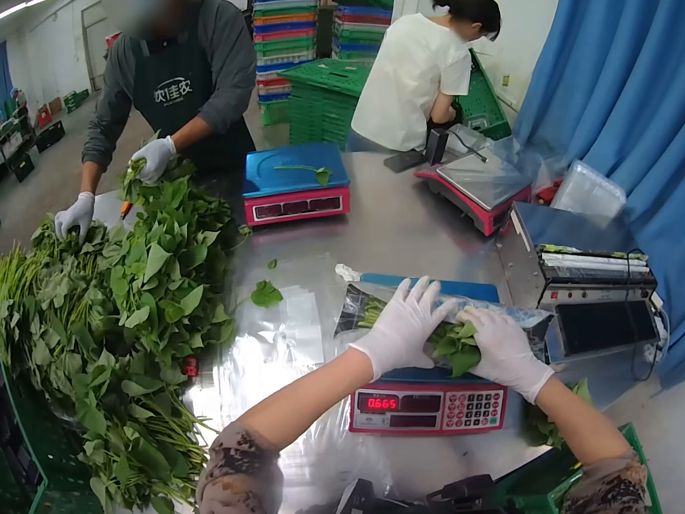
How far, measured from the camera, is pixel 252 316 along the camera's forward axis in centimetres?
64.6

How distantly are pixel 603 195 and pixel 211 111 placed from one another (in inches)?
48.22

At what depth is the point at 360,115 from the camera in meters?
1.06

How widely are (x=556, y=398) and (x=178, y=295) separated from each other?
2.166 ft

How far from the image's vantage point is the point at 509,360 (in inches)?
13.43

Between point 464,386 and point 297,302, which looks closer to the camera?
point 464,386

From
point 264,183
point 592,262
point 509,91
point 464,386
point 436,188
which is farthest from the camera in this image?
point 509,91

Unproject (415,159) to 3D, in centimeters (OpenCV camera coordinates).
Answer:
(26.4, -36.3, 106.5)

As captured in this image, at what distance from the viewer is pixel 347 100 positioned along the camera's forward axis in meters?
1.19

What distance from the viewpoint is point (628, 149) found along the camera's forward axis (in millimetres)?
611

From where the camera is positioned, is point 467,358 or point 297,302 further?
point 297,302

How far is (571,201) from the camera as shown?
29.90 inches

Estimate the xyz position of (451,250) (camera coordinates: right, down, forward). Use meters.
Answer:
(0.339, -0.019, 0.902)

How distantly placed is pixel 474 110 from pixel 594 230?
3.086 feet

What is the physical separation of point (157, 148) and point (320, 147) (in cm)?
48.5

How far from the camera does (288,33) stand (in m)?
1.96

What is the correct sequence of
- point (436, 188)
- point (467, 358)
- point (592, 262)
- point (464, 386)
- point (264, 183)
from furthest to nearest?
point (436, 188), point (264, 183), point (592, 262), point (464, 386), point (467, 358)

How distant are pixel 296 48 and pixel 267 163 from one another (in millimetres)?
1913

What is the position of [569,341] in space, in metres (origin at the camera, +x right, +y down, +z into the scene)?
(0.475, 0.187, 0.496)

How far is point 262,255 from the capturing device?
77.0cm

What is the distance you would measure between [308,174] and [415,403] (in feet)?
2.02

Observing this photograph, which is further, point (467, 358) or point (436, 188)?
point (436, 188)

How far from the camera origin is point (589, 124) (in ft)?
2.43
